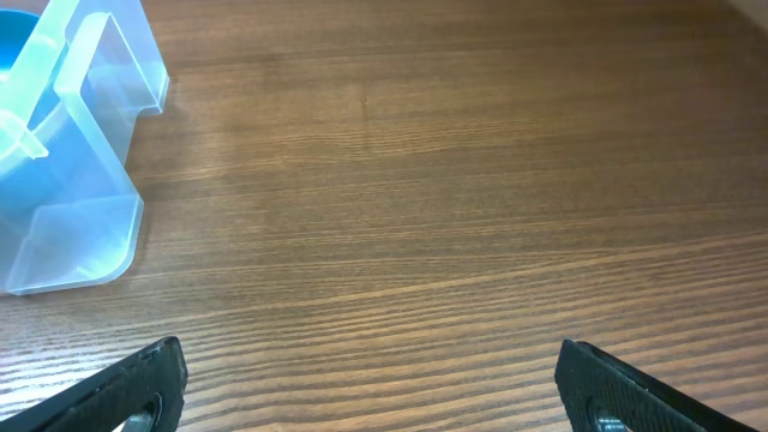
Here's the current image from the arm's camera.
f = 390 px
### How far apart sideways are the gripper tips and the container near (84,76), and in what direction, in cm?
Left 17.9 centimeters.

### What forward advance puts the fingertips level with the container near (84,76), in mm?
172 millimeters.

